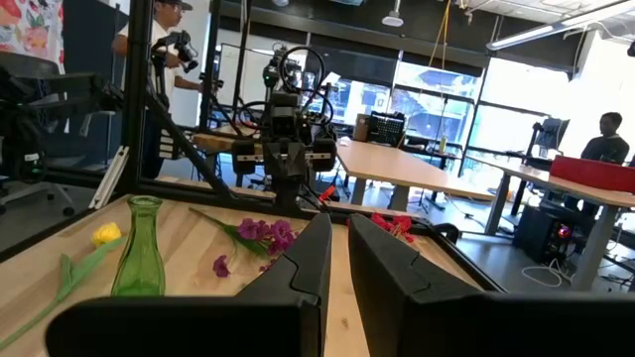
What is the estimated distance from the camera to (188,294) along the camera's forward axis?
1.357 feet

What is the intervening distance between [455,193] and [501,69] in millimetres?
4133

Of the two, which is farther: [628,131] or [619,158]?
[628,131]

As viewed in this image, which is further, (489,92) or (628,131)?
(489,92)

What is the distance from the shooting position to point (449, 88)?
483.7cm

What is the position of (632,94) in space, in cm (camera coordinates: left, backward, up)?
(-372.4, -376.1, 94.3)

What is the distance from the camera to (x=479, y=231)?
3517 mm

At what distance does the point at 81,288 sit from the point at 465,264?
64.0 cm

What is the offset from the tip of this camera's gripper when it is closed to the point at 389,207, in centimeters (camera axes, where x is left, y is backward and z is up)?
(-40.6, -171.3, -16.5)

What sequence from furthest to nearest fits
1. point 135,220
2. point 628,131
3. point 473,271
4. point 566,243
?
1. point 628,131
2. point 566,243
3. point 473,271
4. point 135,220

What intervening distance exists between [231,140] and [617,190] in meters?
2.874

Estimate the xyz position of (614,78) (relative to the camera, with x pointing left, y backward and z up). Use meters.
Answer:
(-3.772, -4.031, 1.213)

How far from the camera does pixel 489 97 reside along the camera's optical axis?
189.67 inches

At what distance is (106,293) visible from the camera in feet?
1.275

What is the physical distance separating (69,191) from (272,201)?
2.646m

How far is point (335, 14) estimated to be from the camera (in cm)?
471.5

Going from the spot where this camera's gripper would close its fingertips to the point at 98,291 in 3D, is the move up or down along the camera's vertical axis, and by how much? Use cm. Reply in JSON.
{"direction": "down", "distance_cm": 12.2}

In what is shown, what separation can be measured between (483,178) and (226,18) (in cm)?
424.7

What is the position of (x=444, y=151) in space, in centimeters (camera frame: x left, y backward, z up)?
(-182.0, -456.5, 34.0)

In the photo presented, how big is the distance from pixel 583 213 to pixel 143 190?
3.557 m

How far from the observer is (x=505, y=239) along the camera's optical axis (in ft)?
11.483

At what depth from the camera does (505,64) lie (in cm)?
472.2

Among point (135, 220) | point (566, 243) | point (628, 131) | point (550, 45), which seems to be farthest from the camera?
point (550, 45)

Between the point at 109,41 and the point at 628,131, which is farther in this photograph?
the point at 628,131

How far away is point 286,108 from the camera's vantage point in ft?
1.940

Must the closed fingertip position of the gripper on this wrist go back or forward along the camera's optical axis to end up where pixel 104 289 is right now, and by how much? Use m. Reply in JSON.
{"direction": "forward", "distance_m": 0.285}

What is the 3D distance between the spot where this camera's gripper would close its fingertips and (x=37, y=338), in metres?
0.369
